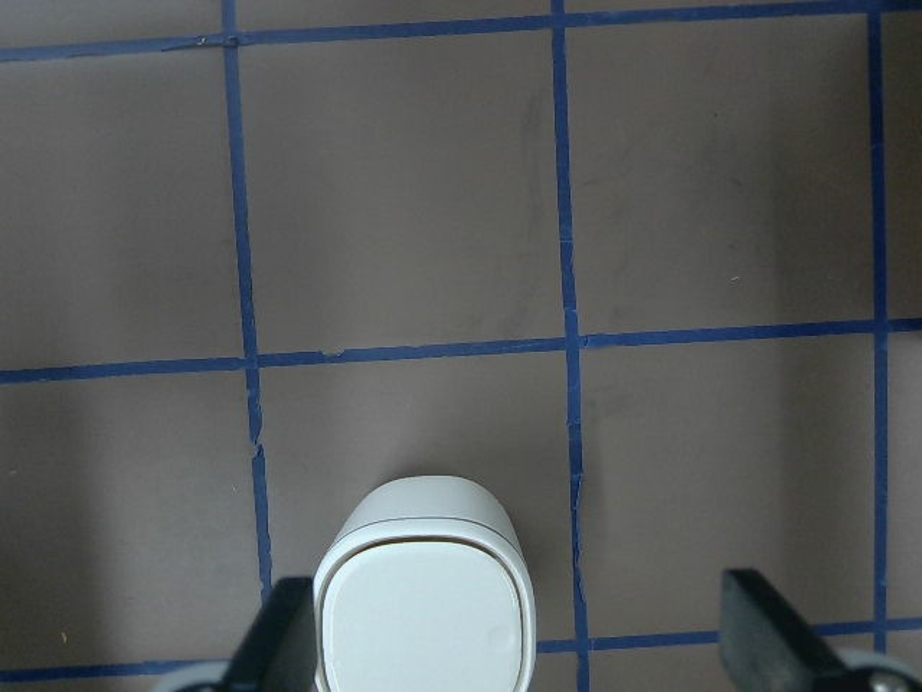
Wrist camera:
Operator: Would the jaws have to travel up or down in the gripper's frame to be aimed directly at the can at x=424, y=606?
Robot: Move down.
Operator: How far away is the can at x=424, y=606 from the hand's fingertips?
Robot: Looks like 24.4 cm.
